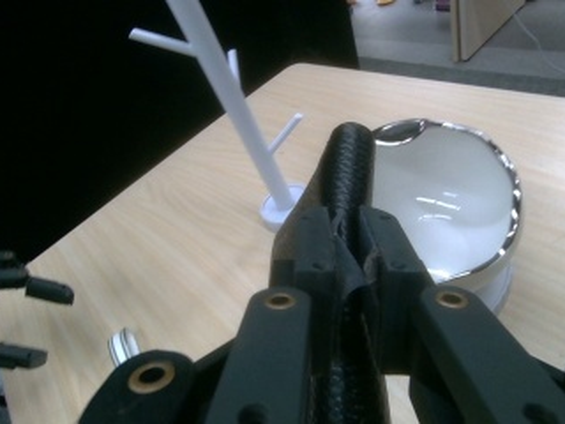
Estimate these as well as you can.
Need the closer of the spot at (73,285) and the spot at (269,94) to the camera. Use a full sentence. -> Of the spot at (73,285) and the spot at (269,94), the lower depth value goes to the spot at (73,285).
Looking at this photo, what's the depth of the spot at (412,165)? Use a full sentence. -> The distance between the camera and the spot at (412,165) comes out to 276mm.
Let me know how far beyond the spot at (209,244) the spot at (354,87) sits along the viewing direction. Use a full sentence. -> Relative to the camera, the spot at (354,87) is deeper than the spot at (209,244) by 128mm.
distance camera the spot at (481,30)
Use a full sentence. -> The distance from the camera to the spot at (481,30) is 1619mm.
Work out how far the spot at (203,184) is from the camera's viewpoint. Use a full sentence. -> The spot at (203,184) has a depth from the camera of 529mm.
how far is it the spot at (73,285) to the spot at (354,87)
Use a full sentence. -> distance from the spot at (73,285) to the spot at (354,87) is roughly 461mm
